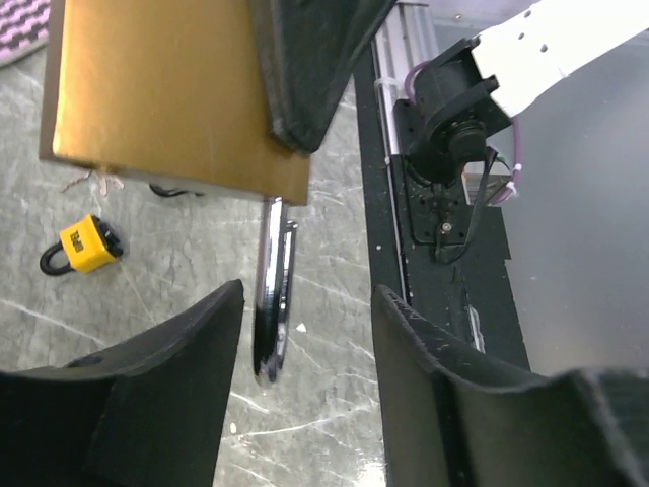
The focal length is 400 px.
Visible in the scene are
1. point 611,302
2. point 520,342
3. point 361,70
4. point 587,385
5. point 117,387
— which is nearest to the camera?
point 587,385

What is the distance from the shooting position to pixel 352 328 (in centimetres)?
39.2

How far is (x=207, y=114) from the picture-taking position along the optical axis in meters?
0.086

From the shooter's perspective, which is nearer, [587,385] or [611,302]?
[587,385]

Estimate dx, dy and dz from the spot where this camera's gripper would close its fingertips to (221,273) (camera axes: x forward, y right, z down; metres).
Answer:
(0.248, -0.096, 0.010)

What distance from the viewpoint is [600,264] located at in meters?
0.453

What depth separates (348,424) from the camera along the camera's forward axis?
35.7 centimetres

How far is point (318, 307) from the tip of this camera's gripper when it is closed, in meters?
0.250

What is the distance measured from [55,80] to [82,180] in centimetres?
40.9

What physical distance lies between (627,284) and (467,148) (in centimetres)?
26.7

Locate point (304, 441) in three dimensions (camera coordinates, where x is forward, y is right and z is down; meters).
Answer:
(0.347, -0.016, 0.172)

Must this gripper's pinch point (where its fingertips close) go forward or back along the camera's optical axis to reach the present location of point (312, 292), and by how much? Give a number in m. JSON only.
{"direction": "forward", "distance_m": 0.252}

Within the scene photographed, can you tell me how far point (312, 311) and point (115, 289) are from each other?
19.1 cm

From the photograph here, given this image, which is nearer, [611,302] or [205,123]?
[205,123]

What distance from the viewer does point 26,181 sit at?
0.410m

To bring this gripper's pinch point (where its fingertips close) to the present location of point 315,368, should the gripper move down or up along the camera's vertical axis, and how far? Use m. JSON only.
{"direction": "down", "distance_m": 0.097}

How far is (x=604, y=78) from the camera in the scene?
1.910ft

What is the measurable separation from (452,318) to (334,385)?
0.139 meters

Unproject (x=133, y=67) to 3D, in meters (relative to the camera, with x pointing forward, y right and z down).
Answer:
(0.075, -0.036, -0.034)

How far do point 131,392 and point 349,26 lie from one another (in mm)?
104

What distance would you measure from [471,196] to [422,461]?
17.07 inches

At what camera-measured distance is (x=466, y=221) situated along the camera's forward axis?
0.443 meters

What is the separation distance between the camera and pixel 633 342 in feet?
1.379

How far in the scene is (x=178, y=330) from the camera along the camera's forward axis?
0.315 ft

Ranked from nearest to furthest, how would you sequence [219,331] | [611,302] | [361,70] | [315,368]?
[219,331] < [315,368] < [611,302] < [361,70]

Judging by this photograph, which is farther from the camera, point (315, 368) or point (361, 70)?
point (361, 70)

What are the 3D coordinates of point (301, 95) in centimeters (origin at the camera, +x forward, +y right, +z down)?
(9.9, -0.5, -3.8)
